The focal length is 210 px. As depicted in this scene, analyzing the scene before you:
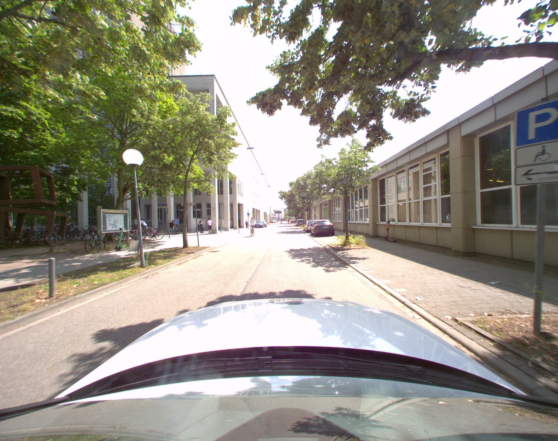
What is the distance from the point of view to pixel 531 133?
240 centimetres

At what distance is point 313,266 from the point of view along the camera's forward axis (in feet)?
22.5

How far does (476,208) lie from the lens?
7.24 m

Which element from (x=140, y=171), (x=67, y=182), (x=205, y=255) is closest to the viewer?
(x=205, y=255)

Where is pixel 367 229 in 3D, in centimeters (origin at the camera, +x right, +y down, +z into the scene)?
(679, 80, 1669)

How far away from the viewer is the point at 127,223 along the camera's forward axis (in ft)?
40.9

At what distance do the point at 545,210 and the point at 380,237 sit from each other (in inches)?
333

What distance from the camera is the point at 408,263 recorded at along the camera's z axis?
6.62m

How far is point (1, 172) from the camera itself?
12582 mm

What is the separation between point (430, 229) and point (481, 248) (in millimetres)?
2438

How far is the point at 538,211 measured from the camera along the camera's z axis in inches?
255

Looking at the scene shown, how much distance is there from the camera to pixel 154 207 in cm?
3082

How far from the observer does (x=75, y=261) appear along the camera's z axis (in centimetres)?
783

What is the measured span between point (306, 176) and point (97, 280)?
81.3 feet

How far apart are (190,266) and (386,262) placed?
6817 millimetres

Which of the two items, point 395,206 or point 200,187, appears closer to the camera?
point 395,206

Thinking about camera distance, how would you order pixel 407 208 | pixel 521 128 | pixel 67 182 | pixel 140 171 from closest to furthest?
pixel 521 128 < pixel 407 208 < pixel 140 171 < pixel 67 182

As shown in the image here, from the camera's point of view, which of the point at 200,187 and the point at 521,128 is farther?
the point at 200,187

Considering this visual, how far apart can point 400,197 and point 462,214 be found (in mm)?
4959

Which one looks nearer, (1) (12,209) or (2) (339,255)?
(2) (339,255)

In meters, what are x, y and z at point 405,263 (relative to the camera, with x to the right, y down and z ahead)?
(3.91, 1.39, 6.68)

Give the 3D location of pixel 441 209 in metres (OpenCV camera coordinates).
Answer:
(6.79, -0.40, 8.95)

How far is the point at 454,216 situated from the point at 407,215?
12.4 ft
